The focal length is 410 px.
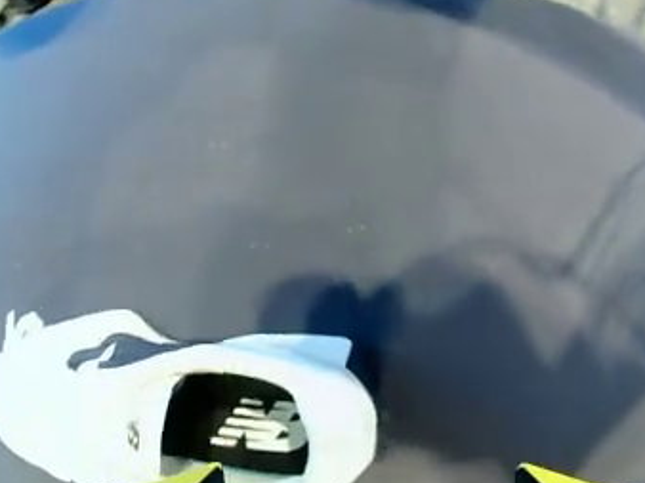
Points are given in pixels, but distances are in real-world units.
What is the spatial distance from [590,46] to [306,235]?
1.069 feet

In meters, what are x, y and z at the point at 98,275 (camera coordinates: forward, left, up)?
(0.273, 0.171, -0.018)

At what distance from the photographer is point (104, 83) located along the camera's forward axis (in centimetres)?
31.6

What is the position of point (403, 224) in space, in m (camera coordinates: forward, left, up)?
(0.263, -0.053, 0.012)

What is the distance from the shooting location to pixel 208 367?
6.54 inches

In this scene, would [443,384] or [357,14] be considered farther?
[357,14]

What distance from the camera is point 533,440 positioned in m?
0.223

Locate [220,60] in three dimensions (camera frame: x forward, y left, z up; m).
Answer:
(0.307, 0.087, 0.154)

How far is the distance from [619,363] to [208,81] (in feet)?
1.265

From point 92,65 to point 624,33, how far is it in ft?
1.756

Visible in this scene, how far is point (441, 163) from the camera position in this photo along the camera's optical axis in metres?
0.272

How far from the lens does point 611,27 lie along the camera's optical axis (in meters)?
0.302

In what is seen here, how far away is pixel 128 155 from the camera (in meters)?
0.294

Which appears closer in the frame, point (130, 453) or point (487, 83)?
point (130, 453)

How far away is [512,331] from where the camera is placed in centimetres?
24.2

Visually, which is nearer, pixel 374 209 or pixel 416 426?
pixel 416 426

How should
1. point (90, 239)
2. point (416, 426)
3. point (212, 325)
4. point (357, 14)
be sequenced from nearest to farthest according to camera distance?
point (416, 426) < point (212, 325) < point (90, 239) < point (357, 14)

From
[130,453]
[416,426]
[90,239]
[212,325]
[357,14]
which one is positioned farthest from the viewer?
[357,14]

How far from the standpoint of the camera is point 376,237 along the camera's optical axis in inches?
10.33

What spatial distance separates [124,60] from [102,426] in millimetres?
315

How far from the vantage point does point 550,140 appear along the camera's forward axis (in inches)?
10.72

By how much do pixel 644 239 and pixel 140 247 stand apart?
0.388m

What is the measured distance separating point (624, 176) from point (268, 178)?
11.10 inches
